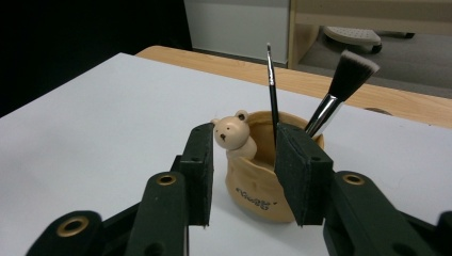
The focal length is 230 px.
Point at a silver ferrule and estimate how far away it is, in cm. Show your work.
Location: (329, 105)
Endpoints: (315, 111), (330, 121)
Size in the image = √((330 − 315)² + (121 − 111)²) = 18 px
Physical size ≈ 1.3 cm
Depth = focal length × physical size / size in the image = 230 × 1.3 / 18 = 16.6 cm
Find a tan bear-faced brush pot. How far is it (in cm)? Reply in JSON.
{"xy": [255, 189], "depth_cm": 18.5}
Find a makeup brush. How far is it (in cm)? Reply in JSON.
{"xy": [355, 69], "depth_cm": 15.8}
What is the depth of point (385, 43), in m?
1.674
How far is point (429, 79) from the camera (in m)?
1.318
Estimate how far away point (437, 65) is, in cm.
140.0
